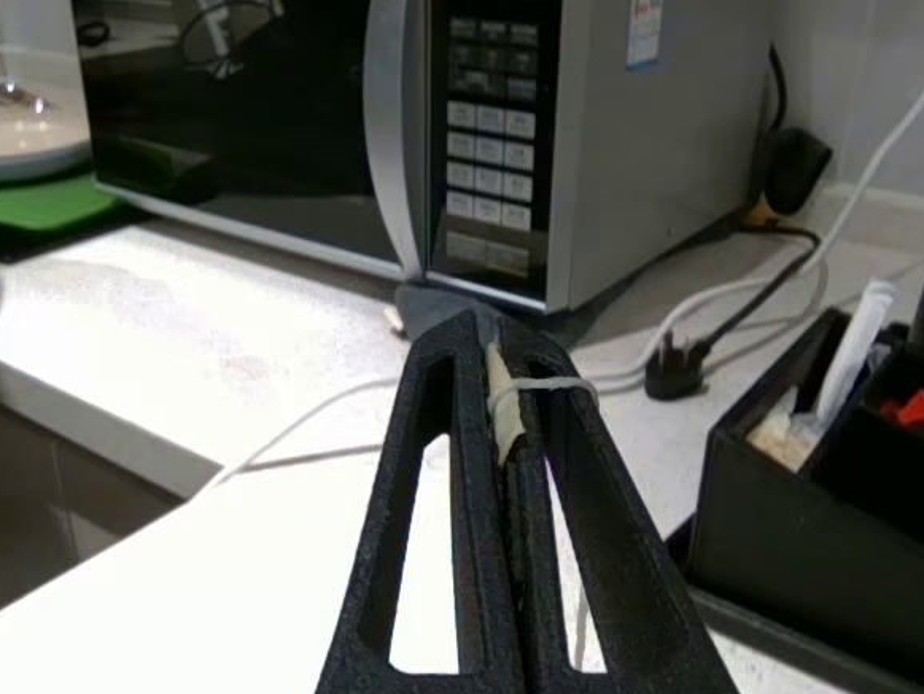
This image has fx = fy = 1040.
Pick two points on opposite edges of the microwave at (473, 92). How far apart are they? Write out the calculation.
True span ~ 55.8 cm
Edge pixels: (85, 97), (763, 89)
Apparent span = sqrt((763 - 85)**2 + (97 - 89)**2) = 678 px
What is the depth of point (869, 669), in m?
0.406
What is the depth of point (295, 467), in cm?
57.5
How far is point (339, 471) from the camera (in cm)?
57.0
